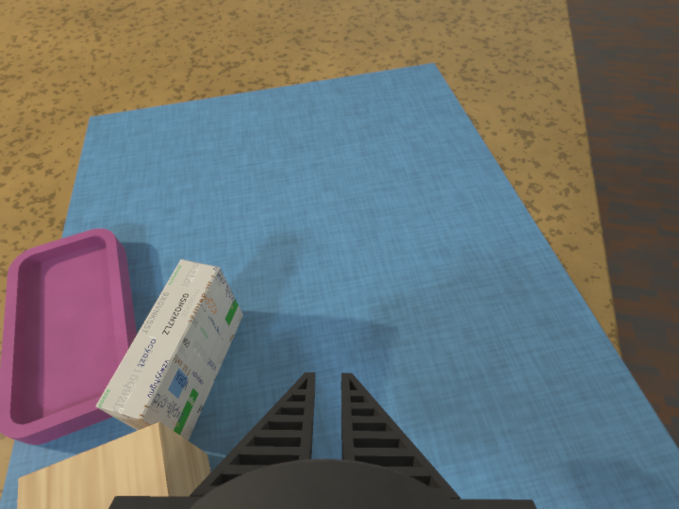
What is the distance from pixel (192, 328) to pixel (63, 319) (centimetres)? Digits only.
10.2
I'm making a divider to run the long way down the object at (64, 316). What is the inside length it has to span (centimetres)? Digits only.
10.4
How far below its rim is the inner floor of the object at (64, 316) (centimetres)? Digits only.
0.8
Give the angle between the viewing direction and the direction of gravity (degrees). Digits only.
36
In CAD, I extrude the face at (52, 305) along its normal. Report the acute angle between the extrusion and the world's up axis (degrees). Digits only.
0
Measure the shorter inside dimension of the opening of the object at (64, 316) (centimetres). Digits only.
4.9
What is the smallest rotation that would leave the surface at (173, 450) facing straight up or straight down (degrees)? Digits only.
90
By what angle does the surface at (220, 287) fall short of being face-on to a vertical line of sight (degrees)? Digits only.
90
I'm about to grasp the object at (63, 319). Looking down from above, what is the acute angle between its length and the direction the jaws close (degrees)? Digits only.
68
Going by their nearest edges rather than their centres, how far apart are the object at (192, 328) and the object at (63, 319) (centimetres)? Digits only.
1.4
